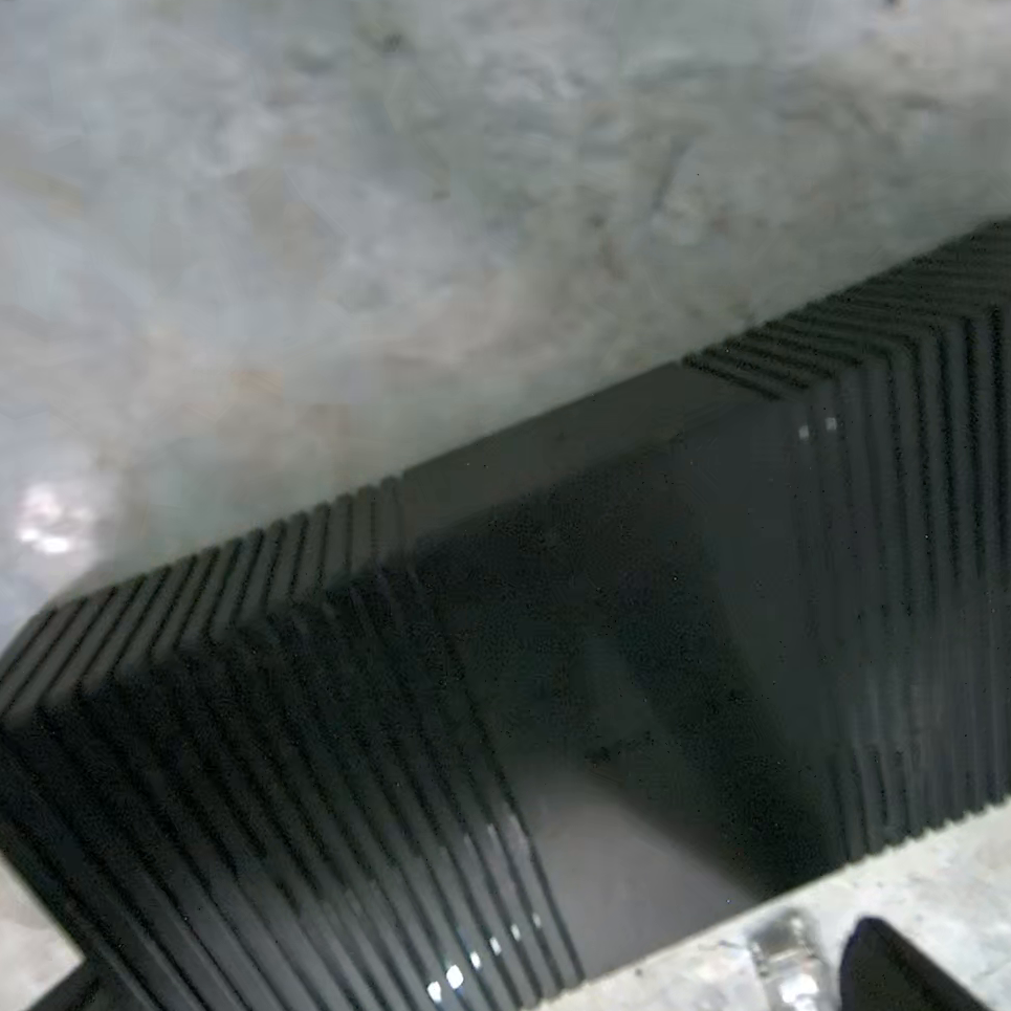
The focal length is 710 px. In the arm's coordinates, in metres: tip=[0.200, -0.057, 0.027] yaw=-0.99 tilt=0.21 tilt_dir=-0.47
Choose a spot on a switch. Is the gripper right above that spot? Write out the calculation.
Switch: pixel (599, 609)
Where the gripper would land: (496, 955)
Gap right in the image ~ 0.012 m
Gap up in the image ~ 0.047 m
Image right, in the arm's axes = (cos(yaw), sin(yaw)) = (cos(-0.99), sin(-0.99)) = (0.549, -0.836)
Image up, in the arm's axes = (-sin(yaw), cos(yaw)) = (0.836, 0.549)
Move = gap right * image right + gap up * image up = 0.012 * (0.549, -0.836) + 0.047 * (0.836, 0.549) = (0.046, 0.016) m
Goal = tip + move = (0.200, -0.057) + (0.046, 0.016) = (0.246, -0.041) m
Length of the move = sqrt(0.046**2 + 0.016**2) = 0.049 m
Lined up (within 0.02 m)? 0.049 >= 0.02, so no
